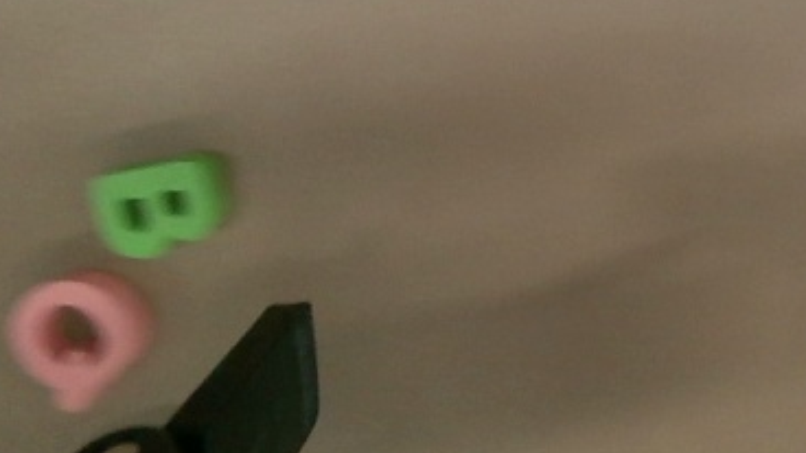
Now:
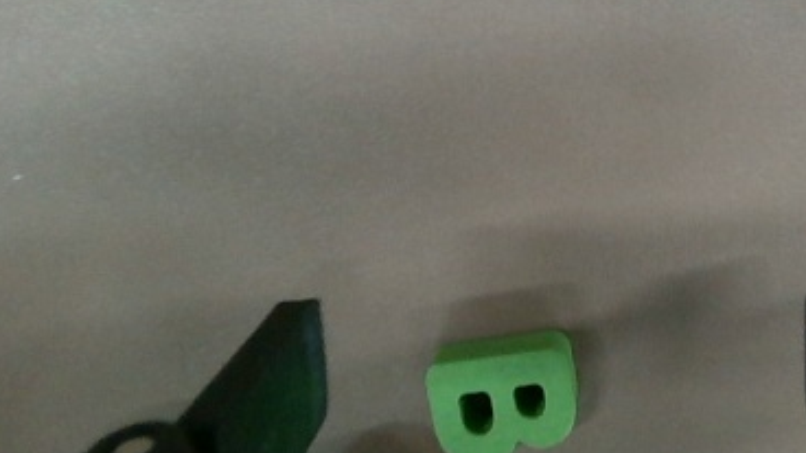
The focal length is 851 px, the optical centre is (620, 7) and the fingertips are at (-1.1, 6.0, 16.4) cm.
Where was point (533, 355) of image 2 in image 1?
[177, 166]
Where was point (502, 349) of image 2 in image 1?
[151, 163]
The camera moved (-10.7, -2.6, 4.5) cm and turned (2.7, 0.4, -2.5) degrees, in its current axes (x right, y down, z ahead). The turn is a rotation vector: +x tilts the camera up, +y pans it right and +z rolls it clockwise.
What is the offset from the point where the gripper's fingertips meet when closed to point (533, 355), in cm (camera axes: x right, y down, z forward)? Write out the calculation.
Match in image 1: (177, 166)
Lens distortion: small
Corrected for the turn = (177, 166) rotated by (-2.7, -0.4, 2.5) degrees = (158, 189)
Shift in x = 158 - 533 = -375 px
Pixels from centre = 158 - 620 = -462 px
Depth = (focal length * move right - pixels from centre * move ahead) / shift = (851 * (-10.7) - (-462) * 4.5) / (-375) = (-9105.7 - (-2079)) / (-375) = -7026.7 / (-375) = 18.7 cm
Right of the camera = (x - centre x) * depth / focal length = (533 - 620) * 18.7 / 851 = -1.9 cm
Down from the camera = (y - centre y) * depth / focal length = (355 - 7) * 18.7 / 851 = 7.6 cm
Offset = (right, down, depth) - fingertips = (-1.9, 7.6, 18.7) - (-1.1, 6.0, 16.4) = (-0.8, 1.6, 2.3) cm
Would the fingertips close on that exact spot? no
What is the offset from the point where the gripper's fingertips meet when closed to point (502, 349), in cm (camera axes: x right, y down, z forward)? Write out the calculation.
Match in image 1: (151, 163)
Lens distortion: small
Corrected for the turn = (151, 163) rotated by (-2.7, -0.4, 2.5) degrees = (131, 184)
Shift in x = 131 - 502 = -371 px
Pixels from centre = 131 - 620 = -489 px
Depth = (focal length * move right - pixels from centre * move ahead) / shift = (851 * (-10.7) - (-489) * 4.5) / (-371) = (-9105.7 - (-2200.5)) / (-371) = -6905.2 / (-371) = 18.6 cm
Right of the camera = (x - centre x) * depth / focal length = (502 - 620) * 18.6 / 851 = -2.6 cm
Down from the camera = (y - centre y) * depth / focal length = (349 - 7) * 18.6 / 851 = 7.5 cm
Offset = (right, down, depth) - fingertips = (-2.6, 7.5, 18.6) - (-1.1, 6.0, 16.4) = (-1.5, 1.5, 2.2) cm
Would the fingertips close on that exact spot? no
